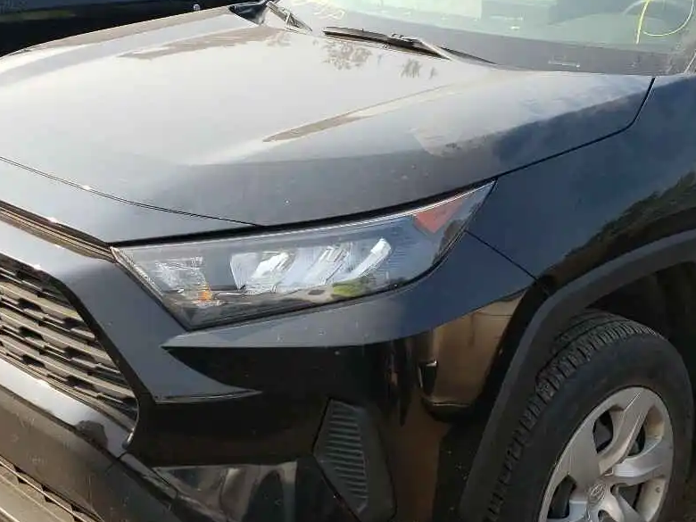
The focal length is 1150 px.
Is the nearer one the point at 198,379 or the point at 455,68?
the point at 198,379

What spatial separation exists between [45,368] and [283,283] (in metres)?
0.54

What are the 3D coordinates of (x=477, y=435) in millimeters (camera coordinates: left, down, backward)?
(-258, 348, -2270)

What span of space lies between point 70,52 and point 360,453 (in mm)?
1571

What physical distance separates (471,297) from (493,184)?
25cm

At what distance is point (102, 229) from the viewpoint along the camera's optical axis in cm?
223

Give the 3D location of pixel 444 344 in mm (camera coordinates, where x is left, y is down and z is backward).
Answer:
(-184, 159, -2172)

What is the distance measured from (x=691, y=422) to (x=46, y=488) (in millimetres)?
1527

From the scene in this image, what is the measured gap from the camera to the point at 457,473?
2.26 metres

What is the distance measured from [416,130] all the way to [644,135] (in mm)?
563

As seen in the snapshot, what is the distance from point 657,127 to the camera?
260 cm

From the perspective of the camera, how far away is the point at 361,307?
2.14m

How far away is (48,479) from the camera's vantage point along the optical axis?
93.3 inches

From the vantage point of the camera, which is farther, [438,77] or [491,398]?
[438,77]

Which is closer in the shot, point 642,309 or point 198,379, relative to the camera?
point 198,379

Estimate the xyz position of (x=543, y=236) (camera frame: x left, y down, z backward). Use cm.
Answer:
(-40, -5, -232)

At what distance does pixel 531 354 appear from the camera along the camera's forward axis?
2.31m

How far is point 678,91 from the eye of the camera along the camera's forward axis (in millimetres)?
2695

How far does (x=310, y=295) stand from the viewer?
2.16 m

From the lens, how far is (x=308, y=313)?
84.4 inches

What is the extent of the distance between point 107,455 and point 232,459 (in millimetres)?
245
